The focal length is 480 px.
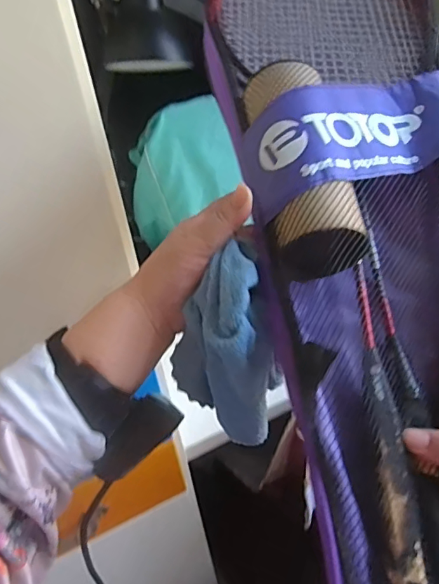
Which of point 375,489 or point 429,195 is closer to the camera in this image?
point 375,489

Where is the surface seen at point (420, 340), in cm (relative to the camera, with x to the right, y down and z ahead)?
(14.3, 3.5, 32.9)

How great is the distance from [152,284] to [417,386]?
19.5cm

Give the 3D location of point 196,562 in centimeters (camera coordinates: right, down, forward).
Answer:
(-5.1, 63.2, 106.8)

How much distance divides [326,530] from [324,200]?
0.204 metres

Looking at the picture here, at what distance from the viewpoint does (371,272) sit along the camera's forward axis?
0.354m

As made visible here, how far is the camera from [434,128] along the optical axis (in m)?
0.366

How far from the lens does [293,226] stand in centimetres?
31.2

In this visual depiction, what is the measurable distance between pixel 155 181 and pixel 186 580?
892 millimetres

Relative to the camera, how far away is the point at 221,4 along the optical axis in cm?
45.8

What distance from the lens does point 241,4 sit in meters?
0.463

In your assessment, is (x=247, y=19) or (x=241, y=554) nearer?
(x=247, y=19)

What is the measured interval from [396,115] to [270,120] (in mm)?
107

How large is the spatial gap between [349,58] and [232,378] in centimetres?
31.4

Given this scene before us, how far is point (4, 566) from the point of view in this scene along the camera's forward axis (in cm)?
29.2

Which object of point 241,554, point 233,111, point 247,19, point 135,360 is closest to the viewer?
point 135,360

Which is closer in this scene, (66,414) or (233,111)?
(66,414)

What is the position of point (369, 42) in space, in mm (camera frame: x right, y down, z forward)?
(140, -229, 453)

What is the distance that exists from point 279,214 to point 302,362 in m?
0.100

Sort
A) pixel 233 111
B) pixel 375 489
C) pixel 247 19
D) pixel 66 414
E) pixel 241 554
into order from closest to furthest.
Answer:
pixel 375 489
pixel 66 414
pixel 233 111
pixel 247 19
pixel 241 554

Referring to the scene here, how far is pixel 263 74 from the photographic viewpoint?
375 millimetres

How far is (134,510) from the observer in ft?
2.412

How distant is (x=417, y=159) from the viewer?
1.181 feet
